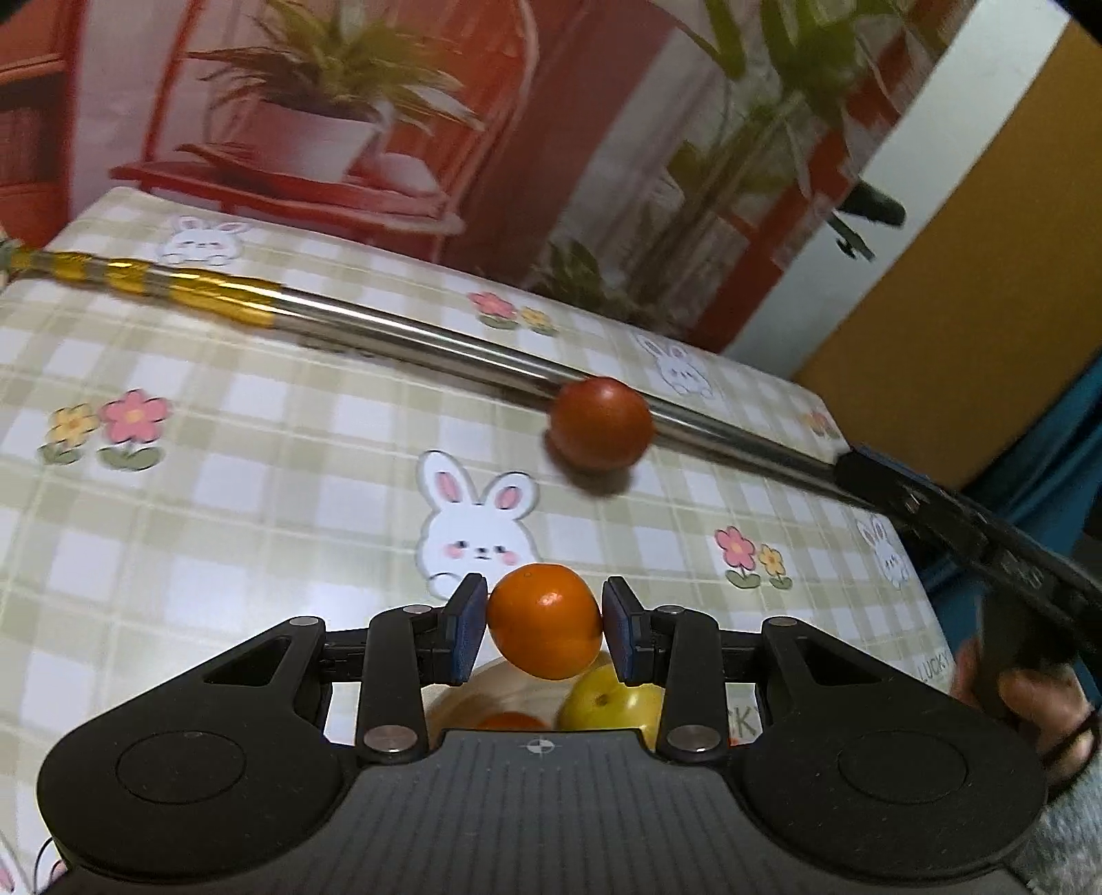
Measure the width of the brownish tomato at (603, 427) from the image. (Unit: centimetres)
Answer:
Something like 6.4 centimeters.
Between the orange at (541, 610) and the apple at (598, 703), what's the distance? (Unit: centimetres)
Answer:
It's about 8.9 centimeters.
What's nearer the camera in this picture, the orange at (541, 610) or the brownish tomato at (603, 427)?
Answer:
The orange is nearer the lens.
